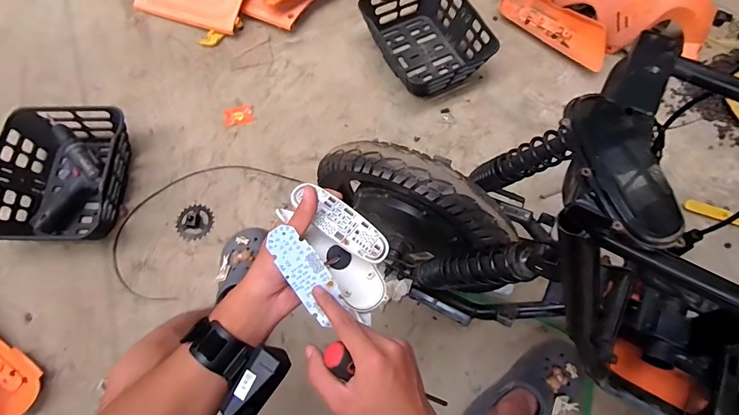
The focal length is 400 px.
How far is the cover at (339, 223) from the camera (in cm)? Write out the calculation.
Edges: (294, 188), (385, 257)
Real size ≈ 11.9 cm
Size in pixels = sqrt((385 - 294)^2 + (257 - 188)^2) = 114 px
Depth = focal length * real size / size in pixels = 400 * 11.9 / 114 = 41.8 cm
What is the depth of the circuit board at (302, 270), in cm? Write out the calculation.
Edges: (267, 235), (331, 326)
Real size ≈ 10.8 cm
Size in pixels = sqrt((331 - 267)^2 + (326 - 235)^2) = 111 px
Depth = focal length * real size / size in pixels = 400 * 10.8 / 111 = 38.9 cm
